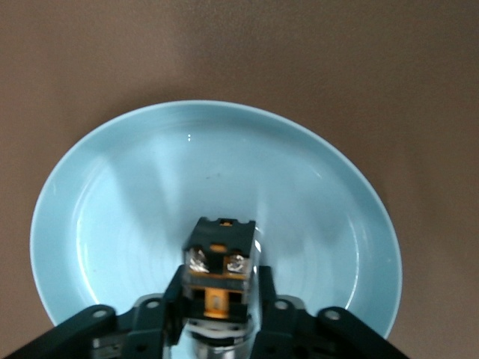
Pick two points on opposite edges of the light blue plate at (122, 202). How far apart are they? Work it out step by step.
True size ≈ 16.5 cm
Edge pixels: (35, 208), (391, 222)
Apparent size = √((391 - 35)² + (222 - 208)²) = 356 px
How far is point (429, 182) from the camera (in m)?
0.139
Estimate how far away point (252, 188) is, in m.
0.143
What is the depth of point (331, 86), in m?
0.129
